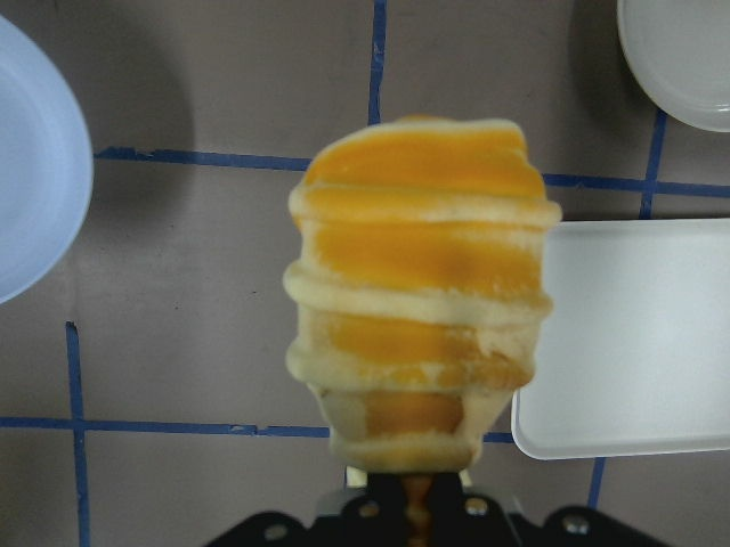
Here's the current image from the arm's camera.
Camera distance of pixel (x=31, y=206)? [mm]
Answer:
415
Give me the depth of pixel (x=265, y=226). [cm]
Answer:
44.0
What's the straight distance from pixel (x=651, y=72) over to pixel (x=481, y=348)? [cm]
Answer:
40.6
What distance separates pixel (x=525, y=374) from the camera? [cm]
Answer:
12.8
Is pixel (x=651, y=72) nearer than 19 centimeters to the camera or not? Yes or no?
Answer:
no
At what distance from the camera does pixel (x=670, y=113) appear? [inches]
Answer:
16.5
